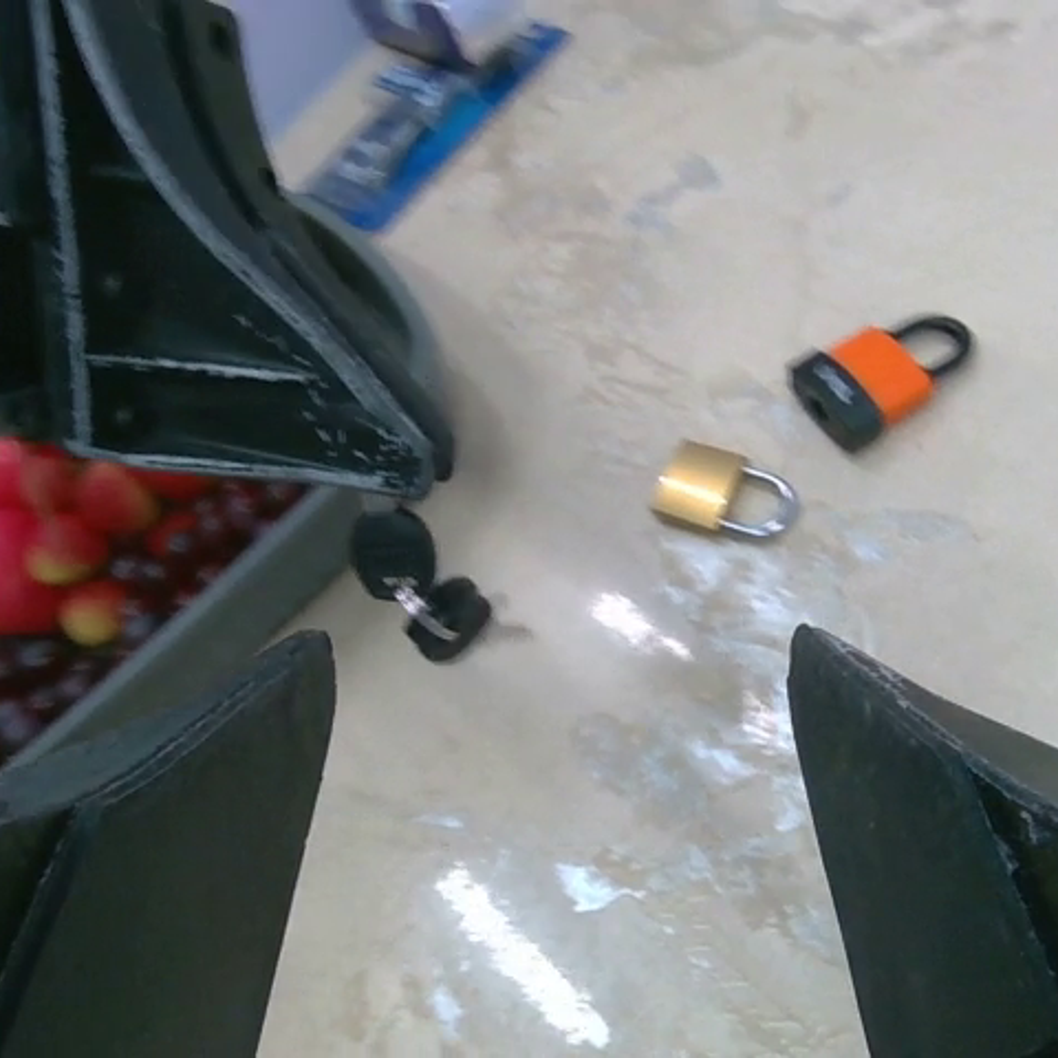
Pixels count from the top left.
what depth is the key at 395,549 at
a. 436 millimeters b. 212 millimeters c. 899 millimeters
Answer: b
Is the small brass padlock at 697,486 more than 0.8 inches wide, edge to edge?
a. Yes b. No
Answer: a
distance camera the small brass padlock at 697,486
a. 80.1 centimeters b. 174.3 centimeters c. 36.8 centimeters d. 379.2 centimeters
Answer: c
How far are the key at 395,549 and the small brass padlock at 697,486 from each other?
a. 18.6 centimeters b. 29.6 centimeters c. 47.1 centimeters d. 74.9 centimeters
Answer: a
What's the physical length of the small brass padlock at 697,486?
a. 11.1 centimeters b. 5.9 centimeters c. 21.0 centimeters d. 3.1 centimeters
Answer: b
